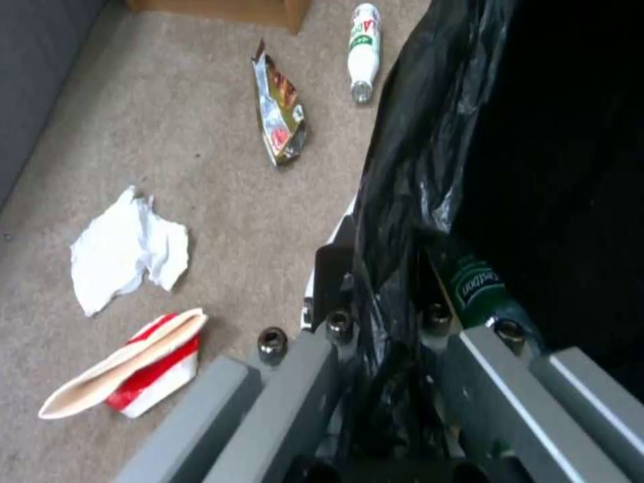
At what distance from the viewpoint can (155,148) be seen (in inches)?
20.91

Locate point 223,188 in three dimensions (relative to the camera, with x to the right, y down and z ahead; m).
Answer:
(-0.142, -0.061, 0.479)

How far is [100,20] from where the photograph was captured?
69.6 centimetres

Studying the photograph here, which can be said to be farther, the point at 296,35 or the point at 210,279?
the point at 296,35

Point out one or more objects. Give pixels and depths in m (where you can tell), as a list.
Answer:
- green bottle label (478, 289)
- tissue (128, 249): 0.435 m
- black bag (410, 202)

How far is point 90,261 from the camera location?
442 millimetres

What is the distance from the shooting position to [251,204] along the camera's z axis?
1.515 ft

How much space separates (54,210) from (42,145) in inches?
5.18

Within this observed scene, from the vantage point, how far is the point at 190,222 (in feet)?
1.52

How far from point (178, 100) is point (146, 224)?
20.5 centimetres

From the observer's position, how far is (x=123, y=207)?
1.521 ft

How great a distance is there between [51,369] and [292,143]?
37.6 centimetres

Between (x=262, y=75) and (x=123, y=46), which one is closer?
(x=262, y=75)

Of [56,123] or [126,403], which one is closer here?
[126,403]

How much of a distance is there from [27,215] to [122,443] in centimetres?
35.5

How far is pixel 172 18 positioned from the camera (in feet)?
2.21

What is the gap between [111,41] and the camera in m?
0.67

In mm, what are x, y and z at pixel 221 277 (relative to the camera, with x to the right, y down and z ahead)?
(-127, 32, 420)
